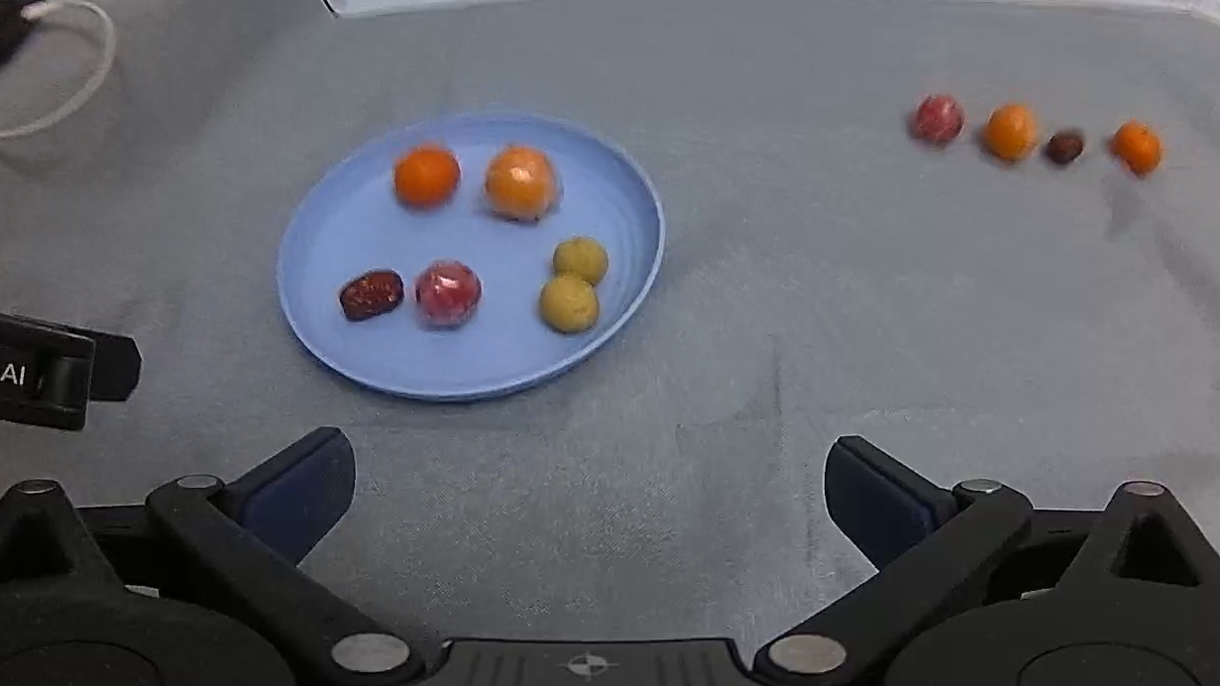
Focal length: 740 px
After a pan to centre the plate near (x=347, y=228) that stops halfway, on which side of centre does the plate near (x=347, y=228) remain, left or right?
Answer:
Left
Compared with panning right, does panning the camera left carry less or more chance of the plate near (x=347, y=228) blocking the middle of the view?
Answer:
More
